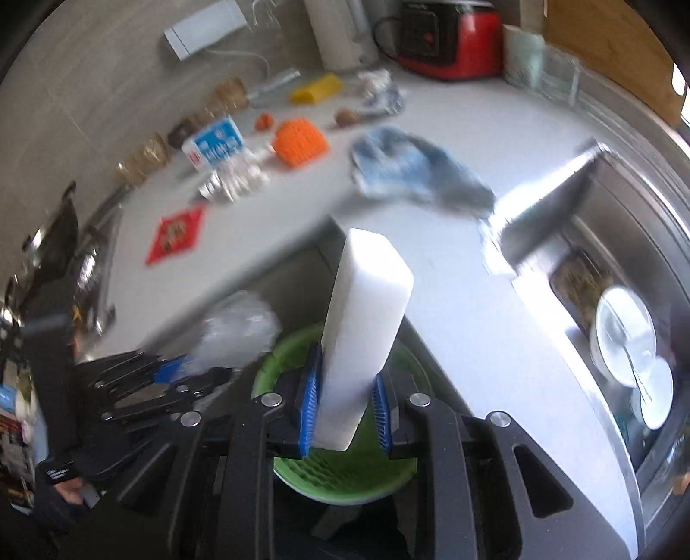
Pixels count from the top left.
(1) depth check: the green basket at (345, 478) vs the blue-grey cloth at (414, 172), which is farther
Solution: The green basket, it's more distant.
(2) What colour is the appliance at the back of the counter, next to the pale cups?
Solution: It is red and black.
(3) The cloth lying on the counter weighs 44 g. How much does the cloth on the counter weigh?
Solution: The cloth weighs 44 g.
(4) Tell me the distance from the viewpoint to the grey counter at (267, 215). A rough figure will do.
Solution: Its depth is about 308 mm.
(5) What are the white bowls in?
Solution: The white bowls are in the metal sink.
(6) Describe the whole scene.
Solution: A gripper with blue pads holds a white block above a green basket in a kitchen. Behind it is a pale corner counter with a cloth, a red packet and other small items on it. A metal sink with white dishes in it is on the right.
